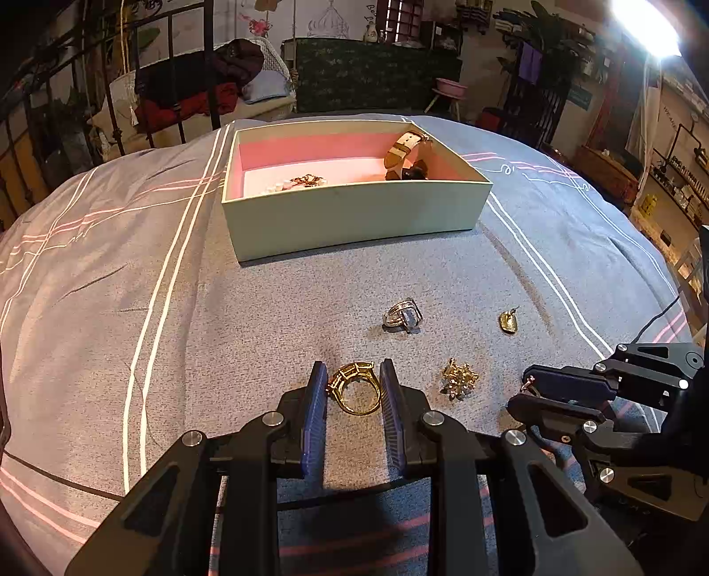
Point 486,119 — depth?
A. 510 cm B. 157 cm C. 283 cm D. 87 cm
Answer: B
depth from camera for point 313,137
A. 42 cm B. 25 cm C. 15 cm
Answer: B
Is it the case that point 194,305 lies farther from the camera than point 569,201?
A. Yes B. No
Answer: B
